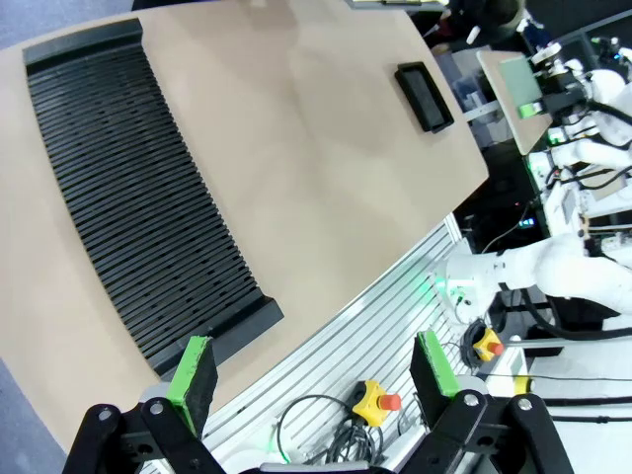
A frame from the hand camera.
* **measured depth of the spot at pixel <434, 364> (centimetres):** 12
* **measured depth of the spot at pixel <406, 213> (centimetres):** 73
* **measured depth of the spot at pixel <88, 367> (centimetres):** 34
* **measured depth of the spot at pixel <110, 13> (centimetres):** 122
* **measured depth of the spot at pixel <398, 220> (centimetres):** 71
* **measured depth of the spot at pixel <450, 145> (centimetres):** 90
